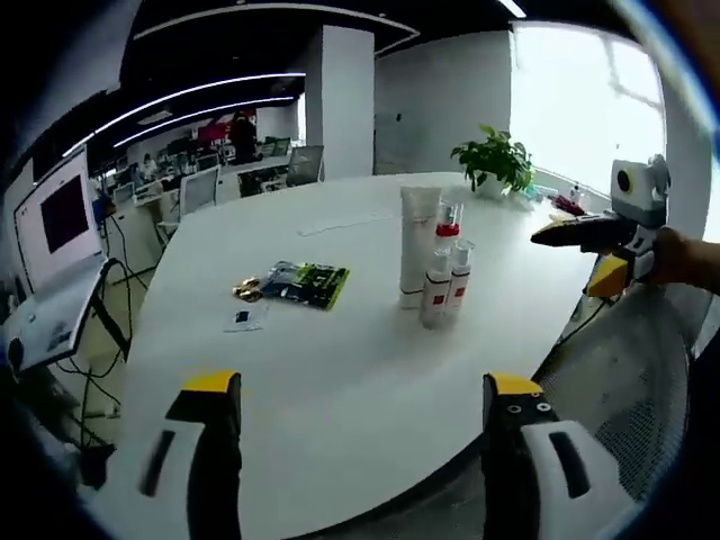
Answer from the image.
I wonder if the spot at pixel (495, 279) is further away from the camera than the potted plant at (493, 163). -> no
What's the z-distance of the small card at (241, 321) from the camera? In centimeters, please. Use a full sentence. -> The camera sees the small card at (241, 321) at a depth of 33.9cm.
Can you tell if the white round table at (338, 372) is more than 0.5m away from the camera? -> no
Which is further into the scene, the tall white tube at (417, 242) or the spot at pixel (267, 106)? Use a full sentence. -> Between the spot at pixel (267, 106) and the tall white tube at (417, 242), the one that lies farther from the camera is the spot at pixel (267, 106).
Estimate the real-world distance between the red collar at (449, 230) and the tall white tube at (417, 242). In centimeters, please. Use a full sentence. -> The vector from the red collar at (449, 230) to the tall white tube at (417, 242) has a length of 5.4cm.
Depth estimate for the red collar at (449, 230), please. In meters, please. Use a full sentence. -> In this image, the depth of the red collar at (449, 230) is roughly 0.316m.
